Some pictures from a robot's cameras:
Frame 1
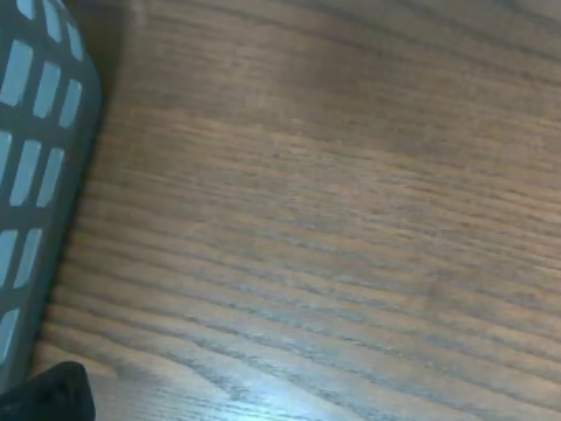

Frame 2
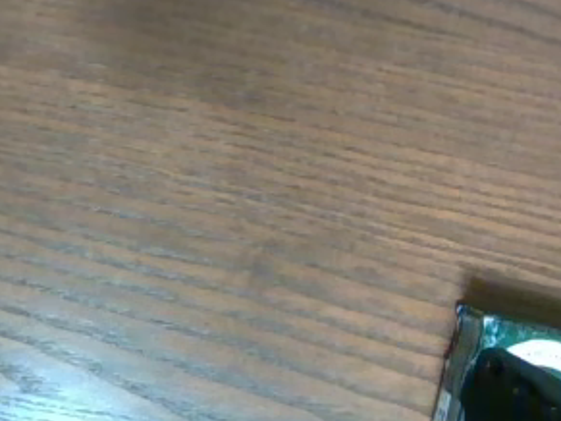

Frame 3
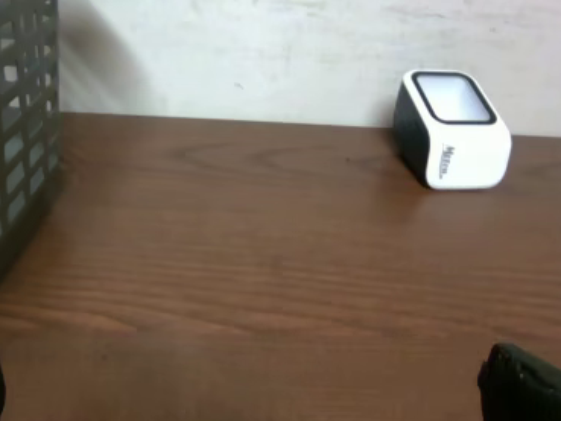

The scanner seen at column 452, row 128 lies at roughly nineteen inches from the camera.
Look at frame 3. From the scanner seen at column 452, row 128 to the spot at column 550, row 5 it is nine inches.
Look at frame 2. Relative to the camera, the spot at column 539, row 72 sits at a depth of twelve inches.
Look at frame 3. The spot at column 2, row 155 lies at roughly twelve inches from the camera.
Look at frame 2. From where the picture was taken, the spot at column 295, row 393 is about eleven inches away.
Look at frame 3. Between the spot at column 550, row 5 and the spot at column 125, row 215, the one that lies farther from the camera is the spot at column 550, row 5.
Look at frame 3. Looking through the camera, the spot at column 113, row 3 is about twenty inches away.
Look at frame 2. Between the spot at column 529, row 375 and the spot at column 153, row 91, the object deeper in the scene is the spot at column 153, row 91.
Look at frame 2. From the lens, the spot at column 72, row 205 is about eleven inches away.
